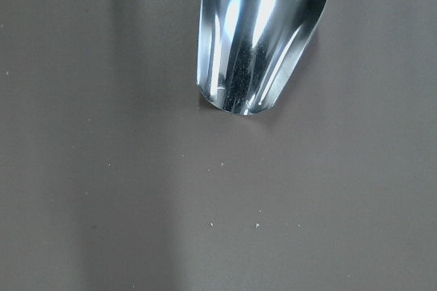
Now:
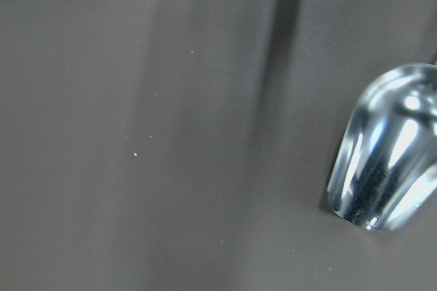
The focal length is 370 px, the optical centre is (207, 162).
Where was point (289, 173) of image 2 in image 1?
[162, 77]
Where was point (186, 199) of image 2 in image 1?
[62, 130]
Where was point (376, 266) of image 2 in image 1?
[267, 150]
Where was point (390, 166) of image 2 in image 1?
[254, 42]
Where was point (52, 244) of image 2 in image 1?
out of view
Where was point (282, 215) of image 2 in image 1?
[165, 122]
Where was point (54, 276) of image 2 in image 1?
out of view
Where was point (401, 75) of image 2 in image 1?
out of view
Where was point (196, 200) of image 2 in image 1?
[73, 128]
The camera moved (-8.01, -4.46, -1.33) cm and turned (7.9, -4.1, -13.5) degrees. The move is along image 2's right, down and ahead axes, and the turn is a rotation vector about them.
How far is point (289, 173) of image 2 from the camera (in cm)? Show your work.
Same point in image 1: (162, 77)
Lens distortion: small
Without the rotation = (162, 77) rotated by (-7.9, 4.1, 13.5) degrees = (204, 124)
Disparity in x = 204 - 289 = -85 px
Pixels from centre = 204 - 207 = -3 px
Depth = (focal length * move right - pixels from centre * move ahead) / disparity = (370 * (-8.01) - (-3) * (-1.33)) / (-85) = (-2963.7 - 3.99) / (-85) = -2967.69 / (-85) = 34.9 cm
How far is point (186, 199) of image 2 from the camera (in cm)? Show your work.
Same point in image 1: (62, 130)
Lens distortion: small
Without the rotation = (62, 130) rotated by (-7.9, 4.1, 13.5) degrees = (98, 152)
Disparity in x = 98 - 186 = -88 px
Pixels from centre = 98 - 207 = -109 px
Depth = (focal length * move right - pixels from centre * move ahead) / disparity = (370 * (-8.01) - (-109) * (-1.33)) / (-88) = (-2963.7 - 144.97) / (-88) = -3108.67 / (-88) = 35.3 cm
